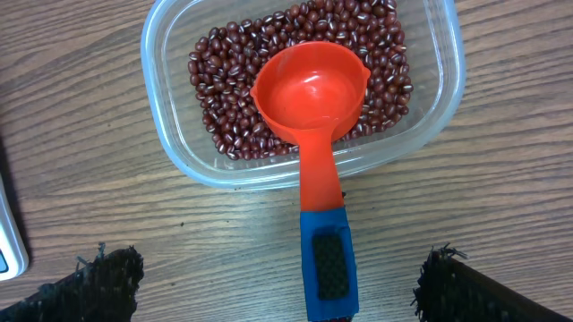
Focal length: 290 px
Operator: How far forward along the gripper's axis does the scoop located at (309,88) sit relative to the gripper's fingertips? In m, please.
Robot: approximately 0.115 m
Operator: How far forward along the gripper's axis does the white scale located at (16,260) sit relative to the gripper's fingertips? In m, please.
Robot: approximately 0.109 m
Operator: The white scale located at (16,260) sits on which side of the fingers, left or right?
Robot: left
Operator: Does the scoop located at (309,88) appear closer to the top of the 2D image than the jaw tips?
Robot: yes
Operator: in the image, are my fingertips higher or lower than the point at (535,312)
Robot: higher
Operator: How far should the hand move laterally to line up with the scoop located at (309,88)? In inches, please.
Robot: 0.6 in right
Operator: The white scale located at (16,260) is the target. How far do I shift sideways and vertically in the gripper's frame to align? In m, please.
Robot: 0.222 m left, 0.104 m down
